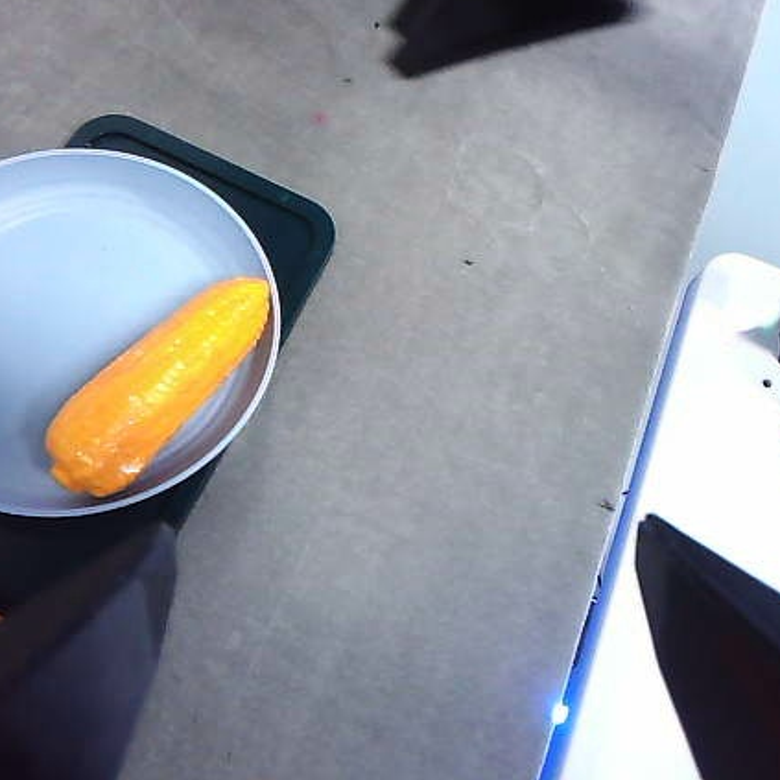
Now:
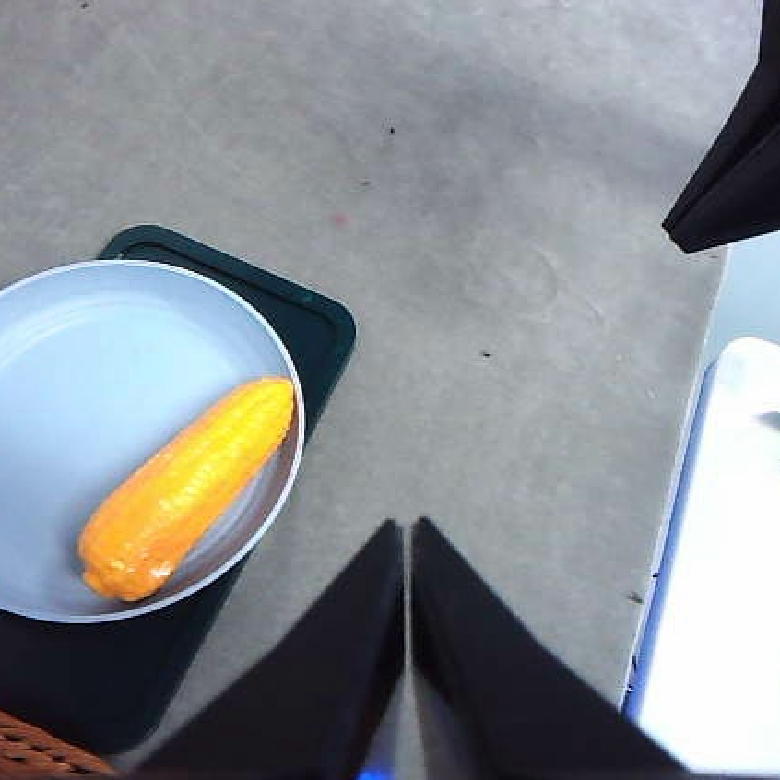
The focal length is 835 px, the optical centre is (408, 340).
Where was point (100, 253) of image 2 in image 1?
[67, 142]
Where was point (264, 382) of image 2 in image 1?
[239, 282]
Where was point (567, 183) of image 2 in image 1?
[557, 88]
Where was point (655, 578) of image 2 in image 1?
[626, 493]
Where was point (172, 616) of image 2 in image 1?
[142, 512]
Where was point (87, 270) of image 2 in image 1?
[54, 159]
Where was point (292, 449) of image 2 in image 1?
[266, 351]
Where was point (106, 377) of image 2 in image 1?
[73, 271]
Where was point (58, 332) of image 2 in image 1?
[22, 224]
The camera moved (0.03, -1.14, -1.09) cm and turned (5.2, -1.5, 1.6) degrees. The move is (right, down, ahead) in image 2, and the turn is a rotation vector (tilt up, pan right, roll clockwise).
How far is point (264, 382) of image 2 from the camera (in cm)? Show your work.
Same point in image 1: (239, 282)
Lens distortion: small
Corrected for the turn = (239, 282) rotated by (-5.2, 1.5, -1.6) degrees = (261, 362)
Disparity in y = 362 - 382 = -20 px
Pixels from centre = 362 - 340 = 22 px
Depth = (focal length × move down - pixels from centre × move ahead) / disparity = (835 × (-1.14) - 22 × (-1.09)) / (-20) = (-951.9 - (-23.98)) / (-20) = -927.92 / (-20) = 46.4 cm
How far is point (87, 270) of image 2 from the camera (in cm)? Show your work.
Same point in image 1: (54, 159)
Lens distortion: small
Corrected for the turn = (54, 159) rotated by (-5.2, 1.5, -1.6) degrees = (81, 248)
Disparity in y = 248 - 270 = -22 px
Pixels from centre = 248 - 340 = -92 px
Depth = (focal length × move down - pixels from centre × move ahead) / disparity = (835 × (-1.14) - (-92) × (-1.09)) / (-22) = (-951.9 - 100.28) / (-22) = -1052.18 / (-22) = 47.8 cm
